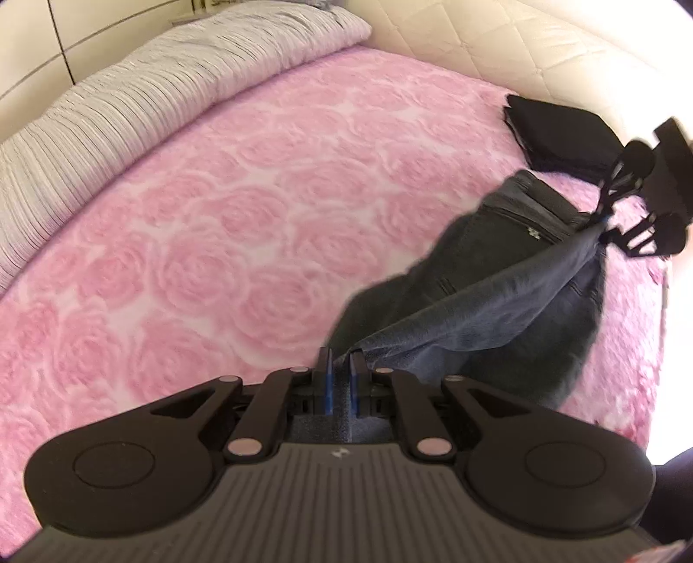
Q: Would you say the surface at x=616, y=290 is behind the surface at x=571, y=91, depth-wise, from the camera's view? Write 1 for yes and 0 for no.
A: 0
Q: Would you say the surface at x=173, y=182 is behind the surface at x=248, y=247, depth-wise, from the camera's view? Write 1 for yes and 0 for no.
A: 1
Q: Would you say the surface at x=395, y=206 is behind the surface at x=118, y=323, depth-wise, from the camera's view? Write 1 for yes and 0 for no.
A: 1
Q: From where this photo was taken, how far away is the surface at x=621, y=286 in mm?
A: roughly 363 millimetres
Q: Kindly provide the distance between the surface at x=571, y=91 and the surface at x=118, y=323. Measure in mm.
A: roughly 1078 millimetres
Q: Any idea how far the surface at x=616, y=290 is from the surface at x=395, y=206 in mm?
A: roughly 366 millimetres
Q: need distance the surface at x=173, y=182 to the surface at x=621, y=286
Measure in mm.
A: roughly 748 millimetres
